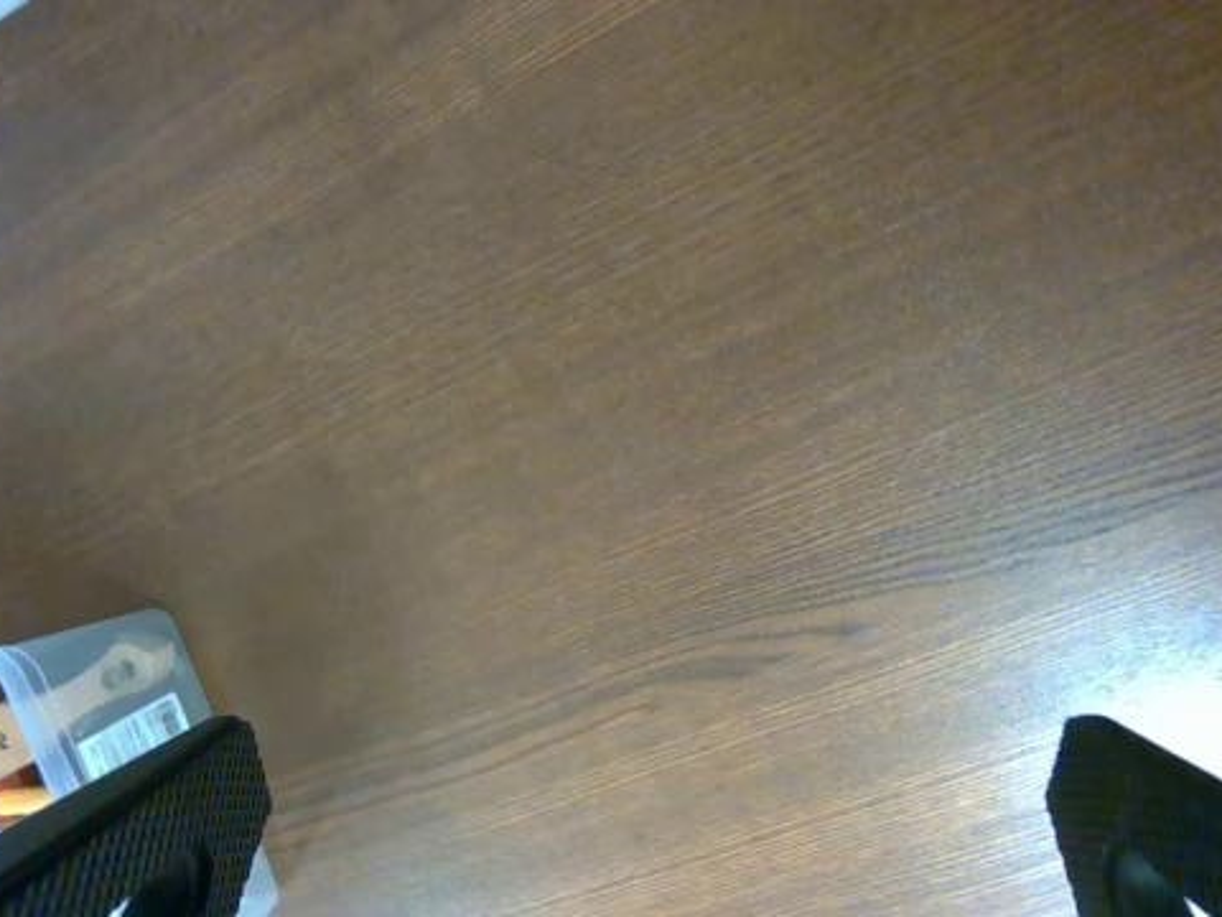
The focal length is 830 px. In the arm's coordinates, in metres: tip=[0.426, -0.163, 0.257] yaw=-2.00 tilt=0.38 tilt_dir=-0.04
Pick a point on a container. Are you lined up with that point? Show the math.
Container: pixel (98, 683)
Where the gripper would land: (743, 489)
Gap right in the picture: about -0.266 m
Gap up in the picture: about -0.082 m
Picture right, in the arm's axes = (cos(yaw), sin(yaw)) = (cos(-2.00), sin(-2.00)) = (-0.416, -0.909)
Picture up, in the arm's axes = (-sin(yaw), cos(yaw)) = (0.909, -0.416)
Move = gap right * picture right + gap up * picture up = -0.266 * (-0.416, -0.909) + (-0.082) * (0.909, -0.416) = (0.036, 0.276) m
Target = tip + move = (0.426, -0.163) + (0.036, 0.276) = (0.462, 0.113) m
Distance to move = sqrt(0.036^2 + 0.276^2) = 0.278 m
Lined up (within 0.02 m)? 0.278 >= 0.02, so no
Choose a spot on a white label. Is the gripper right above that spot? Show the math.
White label: pixel (126, 734)
Where the gripper would land: (743, 489)
Gap right in the picture: about -0.258 m
Gap up in the picture: about -0.105 m
Picture right, in the arm's axes = (cos(yaw), sin(yaw)) = (cos(-2.00), sin(-2.00)) = (-0.416, -0.909)
Picture up, in the arm's axes = (-sin(yaw), cos(yaw)) = (0.909, -0.416)
Move = gap right * picture right + gap up * picture up = -0.258 * (-0.416, -0.909) + (-0.105) * (0.909, -0.416) = (0.012, 0.278) m
Target = tip + move = (0.426, -0.163) + (0.012, 0.278) = (0.438, 0.115) m
Distance to move = sqrt(0.012^2 + 0.278^2) = 0.278 m
Lined up (within 0.02 m)? 0.278 >= 0.02, so no
